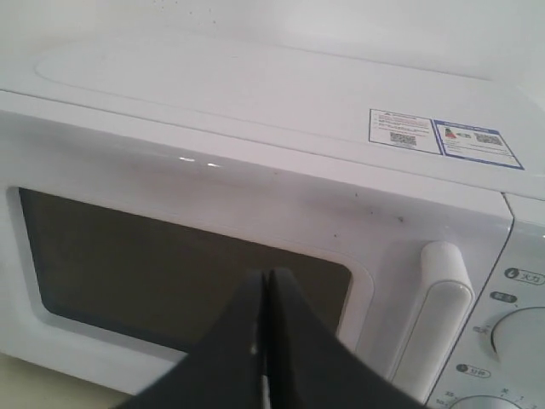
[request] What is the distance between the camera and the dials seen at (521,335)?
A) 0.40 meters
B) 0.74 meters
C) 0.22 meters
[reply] C)
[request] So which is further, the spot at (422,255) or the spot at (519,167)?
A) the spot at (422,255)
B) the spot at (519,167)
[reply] B)
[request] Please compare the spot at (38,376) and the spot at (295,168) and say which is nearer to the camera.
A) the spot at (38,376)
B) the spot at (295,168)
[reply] B)
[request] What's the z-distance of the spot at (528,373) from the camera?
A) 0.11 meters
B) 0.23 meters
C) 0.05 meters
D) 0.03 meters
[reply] B)
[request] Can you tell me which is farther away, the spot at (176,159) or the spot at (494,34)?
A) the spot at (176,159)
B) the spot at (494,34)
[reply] B)
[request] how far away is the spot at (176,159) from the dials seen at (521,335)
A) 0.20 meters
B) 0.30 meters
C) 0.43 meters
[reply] A)
